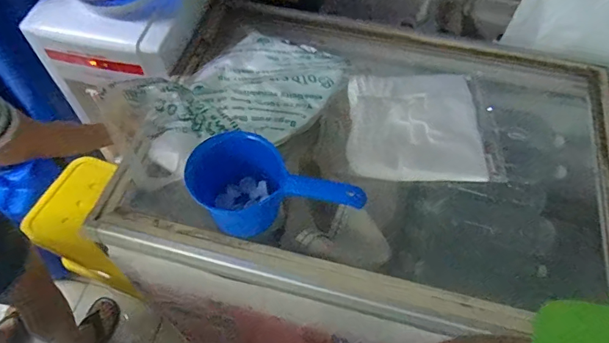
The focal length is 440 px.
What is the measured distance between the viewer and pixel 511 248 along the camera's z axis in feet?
3.526

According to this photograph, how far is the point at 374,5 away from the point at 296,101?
589 mm

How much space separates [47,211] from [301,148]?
79.6cm

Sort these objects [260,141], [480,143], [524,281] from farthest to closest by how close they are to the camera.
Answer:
[524,281], [480,143], [260,141]

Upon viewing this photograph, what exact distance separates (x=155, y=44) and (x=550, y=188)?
99.3 centimetres

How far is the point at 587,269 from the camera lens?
3.546ft

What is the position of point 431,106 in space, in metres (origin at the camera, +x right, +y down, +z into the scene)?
(0.258, -0.132, 0.899)

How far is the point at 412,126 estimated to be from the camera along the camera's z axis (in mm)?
875

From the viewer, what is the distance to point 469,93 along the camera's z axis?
937mm

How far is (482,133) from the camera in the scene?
0.893 m

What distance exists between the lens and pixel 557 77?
1048mm

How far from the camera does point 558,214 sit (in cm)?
110.1

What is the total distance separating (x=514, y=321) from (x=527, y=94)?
0.630 metres

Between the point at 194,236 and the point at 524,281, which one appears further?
the point at 524,281

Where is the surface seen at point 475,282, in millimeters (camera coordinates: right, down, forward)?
(419, 272, 1090)

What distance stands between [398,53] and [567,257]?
2.123 feet

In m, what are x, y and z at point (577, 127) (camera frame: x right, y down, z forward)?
(0.664, -0.108, 1.079)

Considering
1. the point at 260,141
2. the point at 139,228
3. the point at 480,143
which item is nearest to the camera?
the point at 260,141

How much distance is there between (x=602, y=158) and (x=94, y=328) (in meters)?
1.608

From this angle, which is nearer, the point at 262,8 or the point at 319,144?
the point at 319,144

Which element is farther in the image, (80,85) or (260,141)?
(80,85)

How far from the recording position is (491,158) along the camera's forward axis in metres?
0.868

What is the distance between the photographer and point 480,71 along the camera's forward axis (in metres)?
1.101
